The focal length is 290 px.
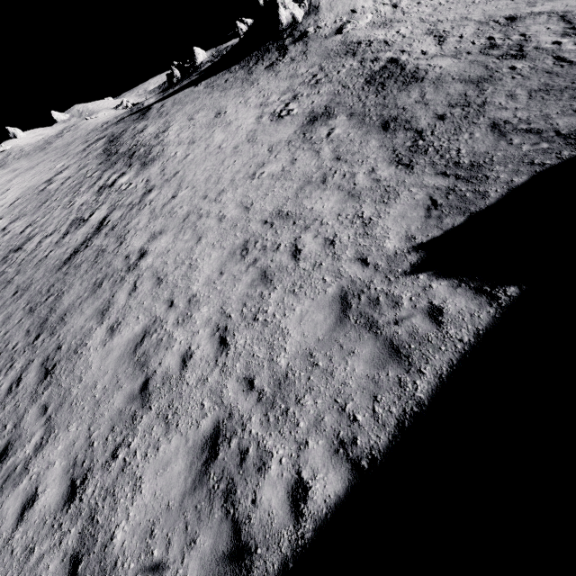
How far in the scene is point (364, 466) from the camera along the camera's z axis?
14.7 ft

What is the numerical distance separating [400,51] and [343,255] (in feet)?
55.3

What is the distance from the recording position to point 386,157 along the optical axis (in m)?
10.4

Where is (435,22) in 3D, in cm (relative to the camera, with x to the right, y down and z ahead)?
(946, -1710, 1852)

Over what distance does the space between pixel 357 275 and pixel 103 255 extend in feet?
35.2

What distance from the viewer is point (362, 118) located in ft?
42.9

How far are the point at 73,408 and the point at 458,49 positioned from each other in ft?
72.4

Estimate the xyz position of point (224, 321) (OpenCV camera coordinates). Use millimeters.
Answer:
(-1688, 898, 7660)

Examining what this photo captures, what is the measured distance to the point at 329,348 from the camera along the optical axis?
6156mm

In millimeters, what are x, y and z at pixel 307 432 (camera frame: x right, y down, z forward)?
(346, 2580, 5145)

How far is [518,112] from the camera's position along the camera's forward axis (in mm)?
9570

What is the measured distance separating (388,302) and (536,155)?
6233 mm

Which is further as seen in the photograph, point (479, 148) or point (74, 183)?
point (74, 183)

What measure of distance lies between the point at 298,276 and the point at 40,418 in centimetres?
761

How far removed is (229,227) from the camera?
10.6m

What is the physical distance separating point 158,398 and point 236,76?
1091 inches

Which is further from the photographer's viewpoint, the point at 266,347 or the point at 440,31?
the point at 440,31

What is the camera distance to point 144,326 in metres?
8.52

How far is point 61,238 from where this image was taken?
1446 centimetres

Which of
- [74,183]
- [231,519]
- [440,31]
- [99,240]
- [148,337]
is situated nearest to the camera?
[231,519]

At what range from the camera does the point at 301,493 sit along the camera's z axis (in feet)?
14.9

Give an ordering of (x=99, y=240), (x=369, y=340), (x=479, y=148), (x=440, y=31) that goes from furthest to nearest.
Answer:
(x=440, y=31) → (x=99, y=240) → (x=479, y=148) → (x=369, y=340)

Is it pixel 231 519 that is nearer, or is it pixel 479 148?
pixel 231 519
